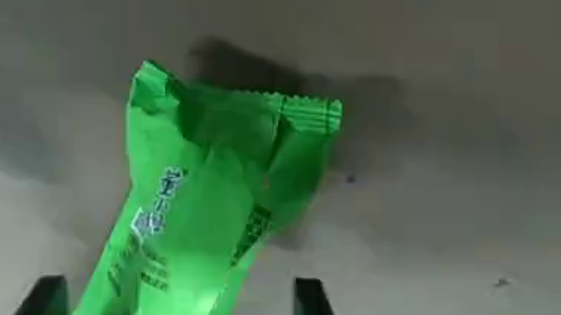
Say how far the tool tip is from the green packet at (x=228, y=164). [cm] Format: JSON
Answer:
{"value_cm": 4.3}
